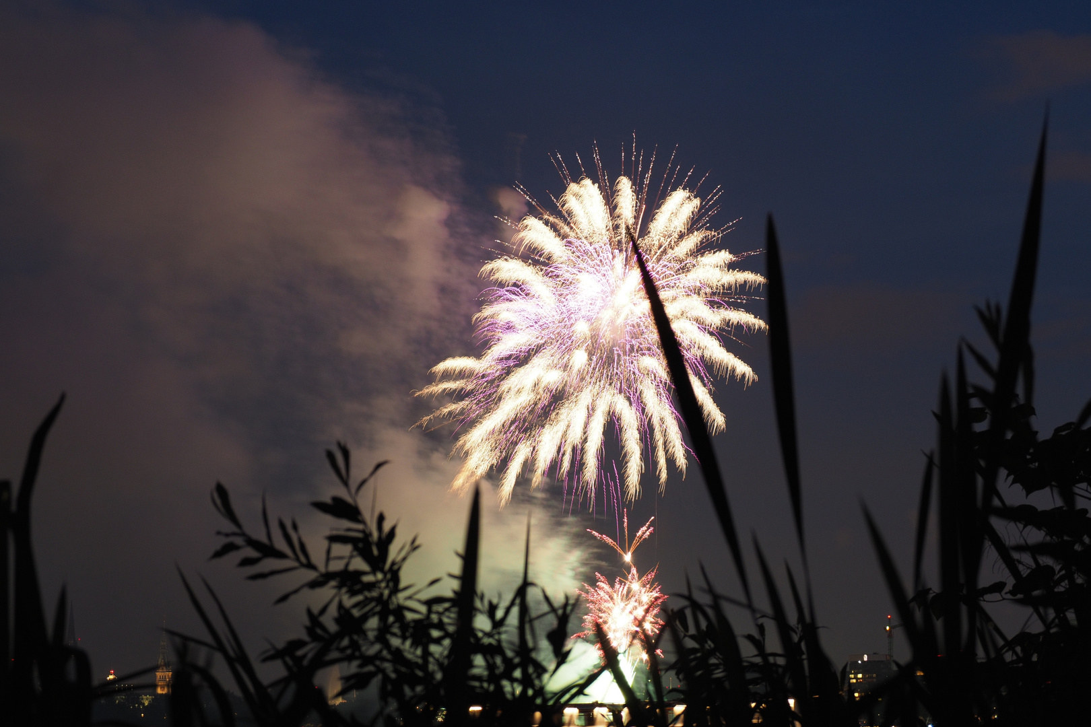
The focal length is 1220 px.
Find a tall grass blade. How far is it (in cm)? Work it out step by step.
Location: (1017, 324)
Opposite edges: (984, 517), (1046, 111)
Apparent size = sqrt((1046 - 984)^2 + (517 - 111)^2) = 411 px
Real size: about 42.0 cm
Distance = focal length * real size / apparent size = 1220 * 42.0 / 411 = 124.7 cm
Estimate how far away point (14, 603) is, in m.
1.321
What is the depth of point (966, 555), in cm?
134.0
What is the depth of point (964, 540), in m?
1.342
